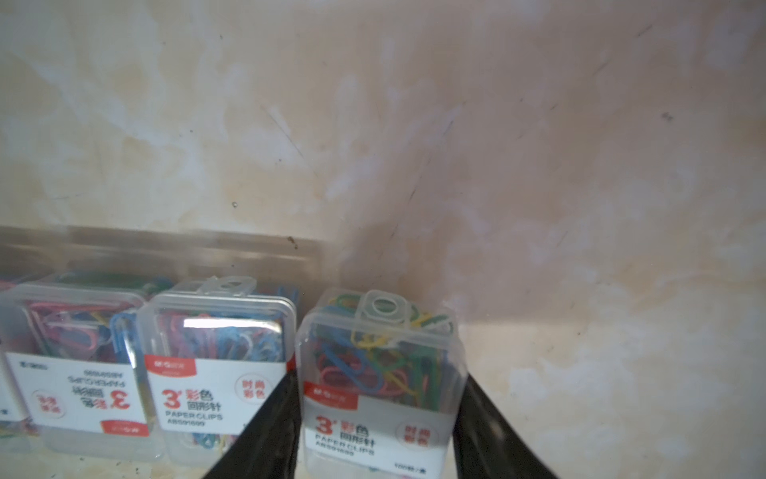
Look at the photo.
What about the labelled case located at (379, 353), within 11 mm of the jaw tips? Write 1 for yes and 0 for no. 0
